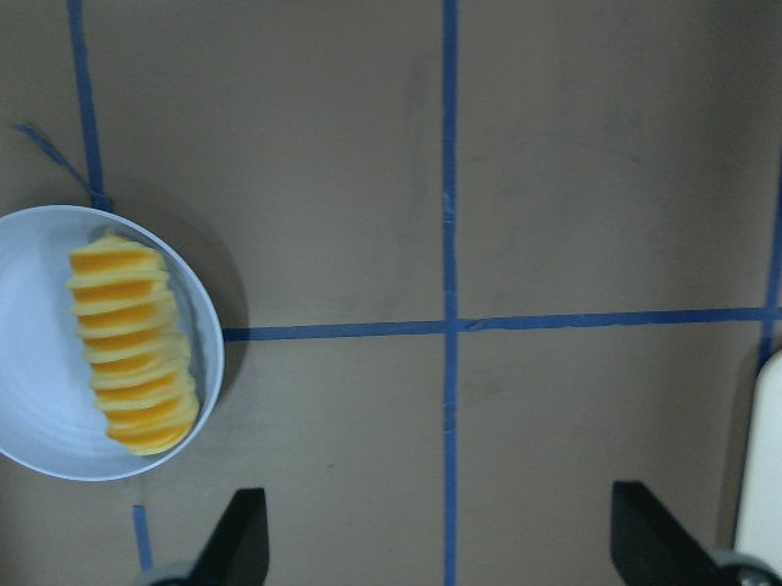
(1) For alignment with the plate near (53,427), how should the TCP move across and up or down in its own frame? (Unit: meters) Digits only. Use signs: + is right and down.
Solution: -0.271, 0.074
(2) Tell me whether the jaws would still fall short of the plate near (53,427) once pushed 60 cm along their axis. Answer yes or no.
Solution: no
